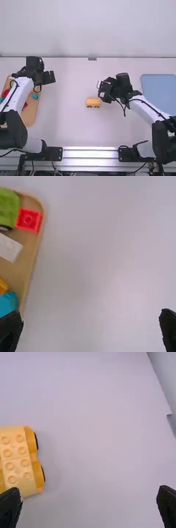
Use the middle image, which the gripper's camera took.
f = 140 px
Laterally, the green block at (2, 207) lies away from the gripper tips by 13.6 centimetres to the left.
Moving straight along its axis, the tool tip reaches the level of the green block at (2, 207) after 16.5 centimetres.
